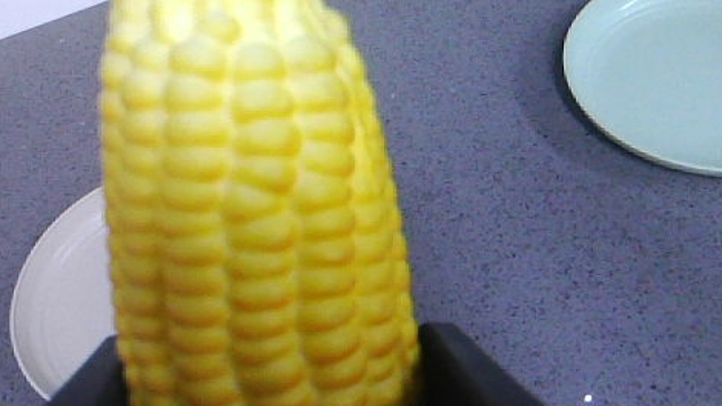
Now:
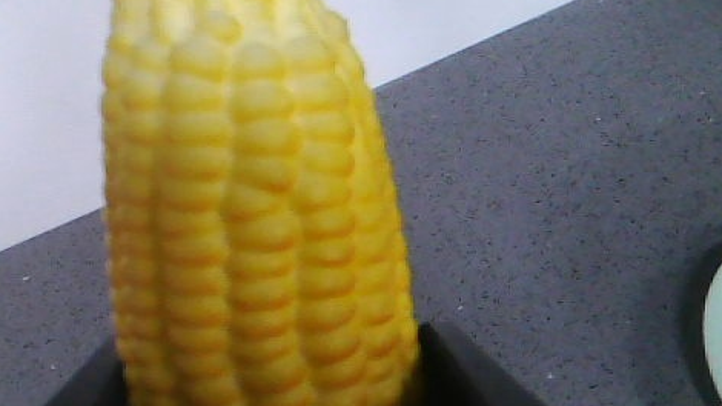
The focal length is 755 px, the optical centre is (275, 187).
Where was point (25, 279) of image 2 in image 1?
[64, 39]
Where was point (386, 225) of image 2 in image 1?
moved
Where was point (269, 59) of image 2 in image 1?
moved
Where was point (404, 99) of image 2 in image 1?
out of view
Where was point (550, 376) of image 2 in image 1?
[454, 88]
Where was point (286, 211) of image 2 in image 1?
moved
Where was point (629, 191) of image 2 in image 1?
out of view
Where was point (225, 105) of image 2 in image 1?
moved
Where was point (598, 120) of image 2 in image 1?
out of view
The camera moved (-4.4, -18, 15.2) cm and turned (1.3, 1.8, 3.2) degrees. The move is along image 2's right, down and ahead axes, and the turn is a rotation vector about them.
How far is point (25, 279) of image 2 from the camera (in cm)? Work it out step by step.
In image 1: (64, 39)
Lens distortion: small
Without the rotation = (64, 39) rotated by (-1.3, -1.8, -3.2) degrees = (32, 68)
Shift in y = 68 - 279 = -211 px
Pixels from centre = 68 - 187 = -119 px
Depth = (focal length · move down - pixels from centre · move ahead) / shift = (755 · (-18) - (-119) · 15.2) / (-211) = (-13590 - (-1808.8)) / (-211) = -11781.2 / (-211) = 55.8 cm
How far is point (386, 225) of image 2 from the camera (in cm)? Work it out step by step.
In image 1: it moved, so can't triangulate
Depth by eye ≈ 10.0 cm
